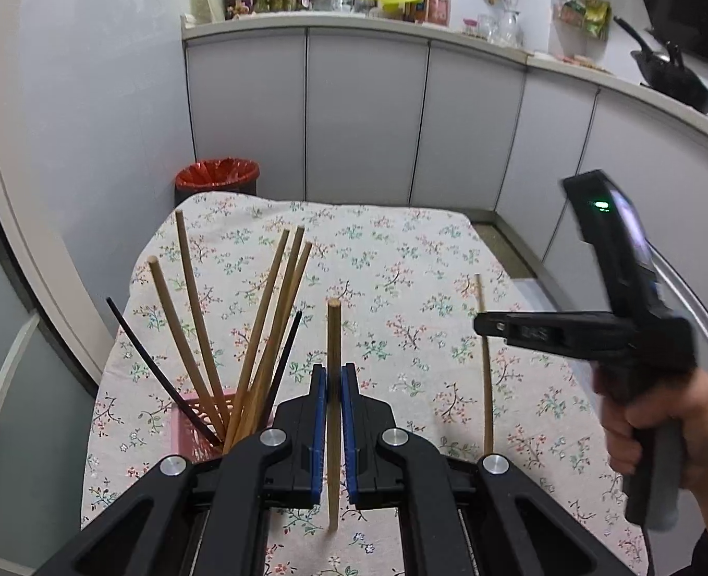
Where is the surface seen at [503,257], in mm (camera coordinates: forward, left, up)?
(1133, -574, 118)

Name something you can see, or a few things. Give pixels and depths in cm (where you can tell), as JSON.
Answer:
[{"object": "wooden chopstick", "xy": [333, 338]}, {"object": "pink perforated holder", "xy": [190, 433], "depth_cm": 20.5}, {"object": "red-lined bin", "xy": [218, 176]}]

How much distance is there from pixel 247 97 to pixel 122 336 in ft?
2.836

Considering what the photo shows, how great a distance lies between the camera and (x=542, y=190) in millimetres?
940

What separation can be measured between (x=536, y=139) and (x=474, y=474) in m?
1.201

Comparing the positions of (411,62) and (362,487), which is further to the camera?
(411,62)

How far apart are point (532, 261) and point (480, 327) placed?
3.459 ft

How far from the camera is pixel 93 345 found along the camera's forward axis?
0.296m

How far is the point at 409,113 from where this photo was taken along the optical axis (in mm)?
968

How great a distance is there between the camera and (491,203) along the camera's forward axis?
4.070ft

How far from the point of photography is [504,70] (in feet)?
2.836

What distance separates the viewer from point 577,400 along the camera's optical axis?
1.057ft

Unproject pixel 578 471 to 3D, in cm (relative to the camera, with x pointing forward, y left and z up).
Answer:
(24.9, -25.6, -20.1)

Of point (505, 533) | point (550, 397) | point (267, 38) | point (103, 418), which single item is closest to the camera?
point (505, 533)

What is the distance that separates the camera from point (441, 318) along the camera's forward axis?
1.405 feet

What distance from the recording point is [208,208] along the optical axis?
1.792 ft

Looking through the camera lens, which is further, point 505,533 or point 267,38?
point 267,38

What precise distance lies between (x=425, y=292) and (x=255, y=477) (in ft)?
1.391
